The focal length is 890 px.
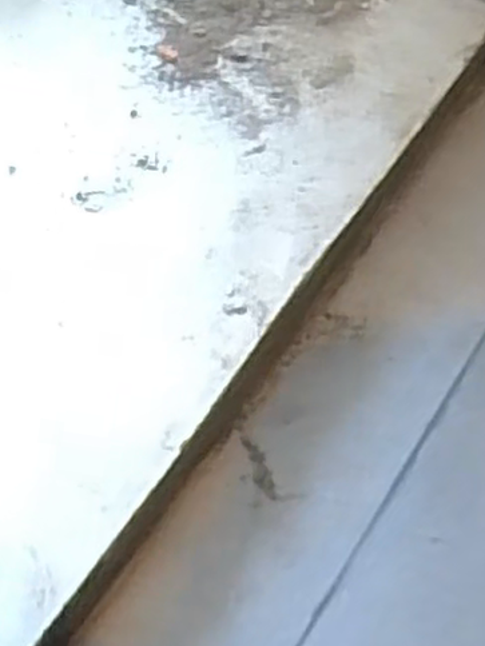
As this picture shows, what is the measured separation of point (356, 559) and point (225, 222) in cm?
18.6

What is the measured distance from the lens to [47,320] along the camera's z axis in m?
0.457

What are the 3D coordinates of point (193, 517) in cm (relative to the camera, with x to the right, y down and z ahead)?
(-2.7, 9.9, 48.2)

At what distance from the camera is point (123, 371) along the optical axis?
45.0 cm

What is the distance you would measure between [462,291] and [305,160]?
0.124 metres

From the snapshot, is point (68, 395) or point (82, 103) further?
point (82, 103)

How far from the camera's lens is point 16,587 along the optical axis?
404mm

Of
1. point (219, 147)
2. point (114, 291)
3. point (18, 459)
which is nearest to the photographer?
point (18, 459)

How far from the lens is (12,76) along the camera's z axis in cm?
52.3

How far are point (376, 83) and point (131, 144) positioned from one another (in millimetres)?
160

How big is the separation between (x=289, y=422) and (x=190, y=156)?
0.525 feet

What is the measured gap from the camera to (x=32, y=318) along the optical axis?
1.490 ft

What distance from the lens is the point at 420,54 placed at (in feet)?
1.860

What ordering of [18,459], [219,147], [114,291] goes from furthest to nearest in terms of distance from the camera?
[219,147] → [114,291] → [18,459]

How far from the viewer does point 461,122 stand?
1.979ft

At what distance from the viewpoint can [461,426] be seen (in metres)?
0.522

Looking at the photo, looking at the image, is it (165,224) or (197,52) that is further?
(197,52)

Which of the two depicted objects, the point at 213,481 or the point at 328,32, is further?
the point at 328,32

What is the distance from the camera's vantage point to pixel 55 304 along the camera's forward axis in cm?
46.0

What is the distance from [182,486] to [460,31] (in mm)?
338

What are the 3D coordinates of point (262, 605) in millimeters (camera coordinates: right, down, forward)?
(8, 138, 470)

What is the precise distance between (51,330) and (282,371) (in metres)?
0.141

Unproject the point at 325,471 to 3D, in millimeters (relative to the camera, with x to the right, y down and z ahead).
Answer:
(43, 78, 502)
